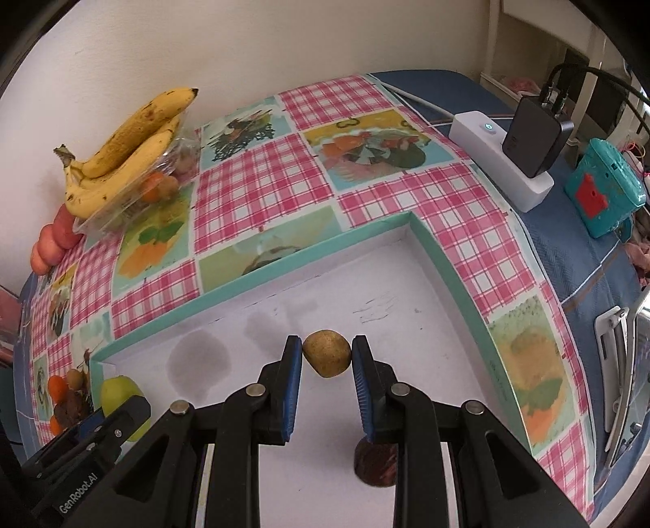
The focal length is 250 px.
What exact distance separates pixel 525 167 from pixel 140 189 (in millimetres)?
360

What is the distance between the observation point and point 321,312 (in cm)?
15.7

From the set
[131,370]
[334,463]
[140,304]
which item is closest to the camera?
[334,463]

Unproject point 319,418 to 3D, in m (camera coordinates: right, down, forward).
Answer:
(-0.002, 0.083, 0.132)

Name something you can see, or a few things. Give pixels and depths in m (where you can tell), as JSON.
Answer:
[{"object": "power strip", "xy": [500, 163], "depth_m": 0.163}, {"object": "small brown kiwi", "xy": [327, 352], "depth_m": 0.118}, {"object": "dark avocado", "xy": [376, 463], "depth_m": 0.094}, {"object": "teal box", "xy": [605, 191]}]

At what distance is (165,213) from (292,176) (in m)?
0.15

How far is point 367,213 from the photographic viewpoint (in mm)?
175

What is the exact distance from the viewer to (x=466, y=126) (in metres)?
0.18

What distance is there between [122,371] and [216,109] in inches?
14.08

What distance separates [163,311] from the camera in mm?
176

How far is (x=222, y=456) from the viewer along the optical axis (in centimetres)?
4.6

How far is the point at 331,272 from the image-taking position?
0.542 feet

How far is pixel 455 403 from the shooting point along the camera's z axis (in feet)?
0.40

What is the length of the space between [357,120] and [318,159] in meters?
0.08

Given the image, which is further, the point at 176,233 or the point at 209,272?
the point at 176,233

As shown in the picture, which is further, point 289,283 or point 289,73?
point 289,73

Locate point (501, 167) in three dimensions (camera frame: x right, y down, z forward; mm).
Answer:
(158, -99, 164)

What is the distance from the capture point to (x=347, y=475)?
0.12 metres
